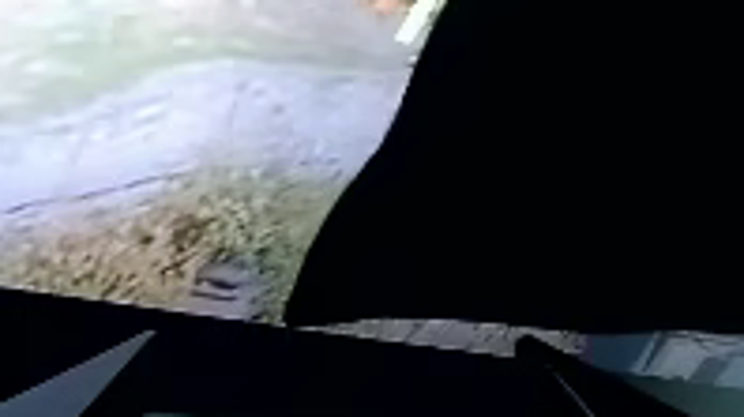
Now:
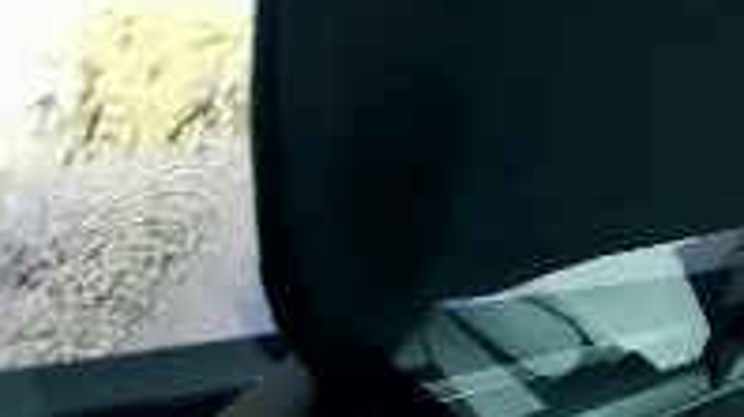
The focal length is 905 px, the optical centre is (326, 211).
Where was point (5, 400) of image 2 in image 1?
on the gripper
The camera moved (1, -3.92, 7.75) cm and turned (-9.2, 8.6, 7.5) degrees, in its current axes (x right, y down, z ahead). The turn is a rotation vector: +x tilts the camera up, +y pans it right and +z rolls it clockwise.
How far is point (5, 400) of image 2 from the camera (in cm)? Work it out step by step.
Match in image 1: it moves with the camera, so can't triangulate
Depth ≈ 15.5 cm
